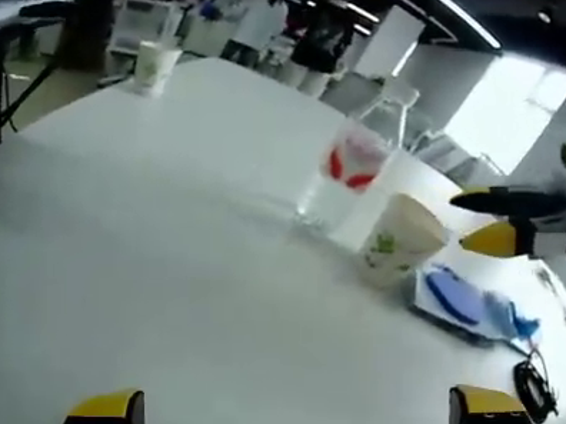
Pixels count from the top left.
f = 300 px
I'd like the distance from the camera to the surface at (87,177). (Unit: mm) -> 228
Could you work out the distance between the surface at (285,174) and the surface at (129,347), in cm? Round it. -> 30
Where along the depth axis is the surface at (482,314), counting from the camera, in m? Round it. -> 0.34
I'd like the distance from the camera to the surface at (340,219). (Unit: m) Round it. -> 0.31
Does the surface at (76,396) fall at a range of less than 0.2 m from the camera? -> Yes.
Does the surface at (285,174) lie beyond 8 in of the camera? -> Yes.
